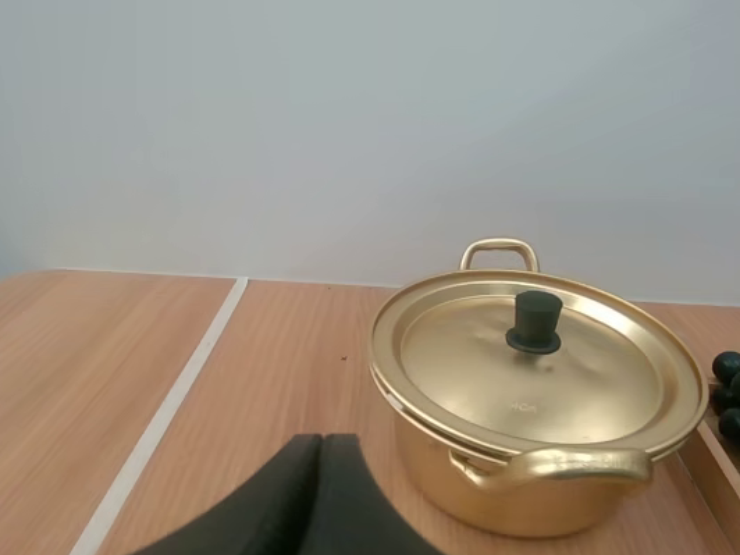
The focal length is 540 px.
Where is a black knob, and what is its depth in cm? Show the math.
Position in the image: (534, 322)
Edges: (531, 354), (536, 290)
Apparent size = √((536 - 531)² + (354 - 290)²) = 64 px
Real size ≈ 3.3 cm
Distance from the camera = focal length × real size / apparent size = 540 × 3.3 / 64 = 27.8 cm
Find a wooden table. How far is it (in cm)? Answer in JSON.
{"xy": [46, 376], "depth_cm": 36.8}
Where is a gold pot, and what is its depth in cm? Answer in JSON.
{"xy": [532, 487], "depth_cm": 21.0}
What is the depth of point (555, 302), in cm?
27.0
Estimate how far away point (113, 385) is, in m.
0.361
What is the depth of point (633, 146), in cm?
41.8
